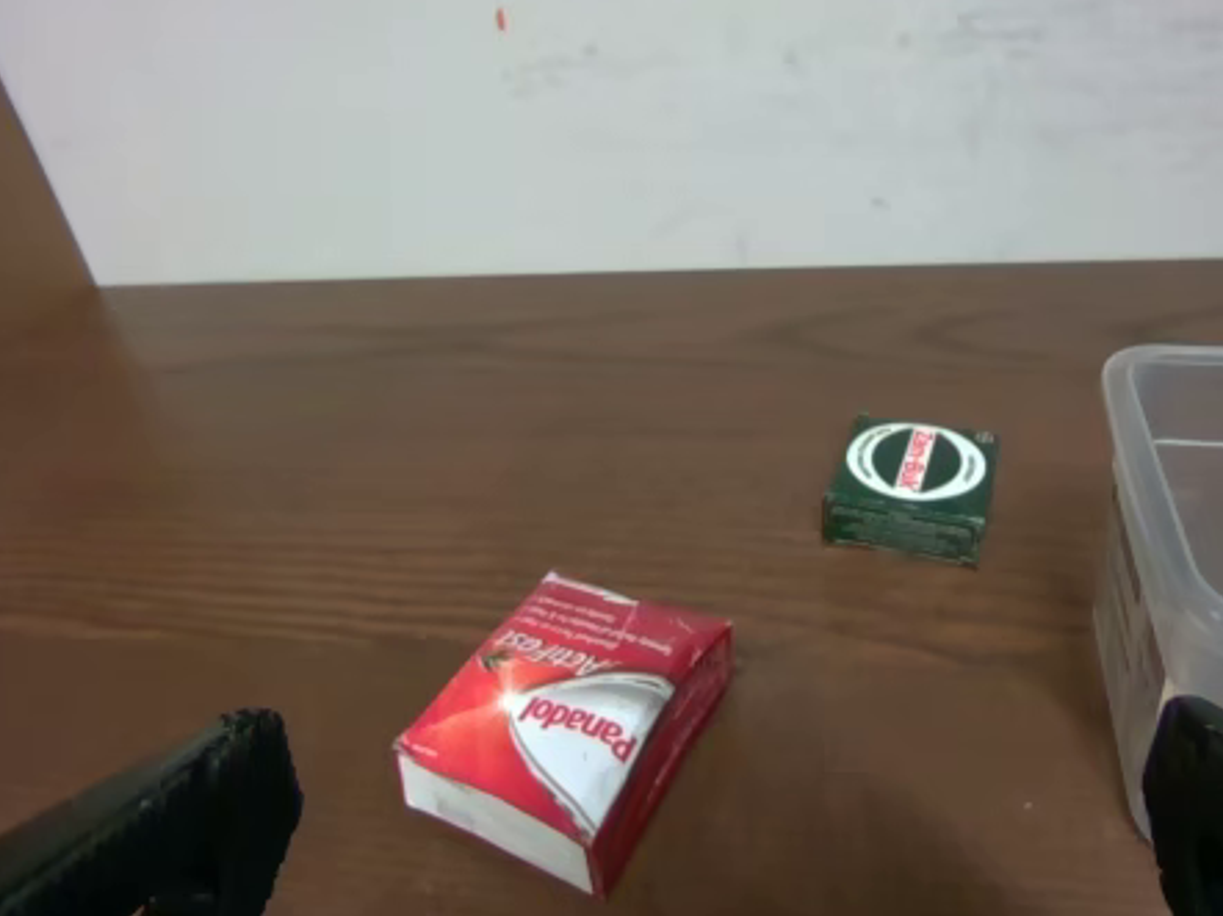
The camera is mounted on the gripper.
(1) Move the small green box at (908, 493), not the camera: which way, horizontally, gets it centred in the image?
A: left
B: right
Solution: A
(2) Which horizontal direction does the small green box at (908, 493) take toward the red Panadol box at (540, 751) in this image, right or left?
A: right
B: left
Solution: B
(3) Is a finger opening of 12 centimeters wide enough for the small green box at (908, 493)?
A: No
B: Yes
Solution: B
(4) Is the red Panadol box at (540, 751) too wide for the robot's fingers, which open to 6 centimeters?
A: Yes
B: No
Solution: A
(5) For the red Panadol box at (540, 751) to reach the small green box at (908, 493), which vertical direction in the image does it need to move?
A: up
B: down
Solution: A
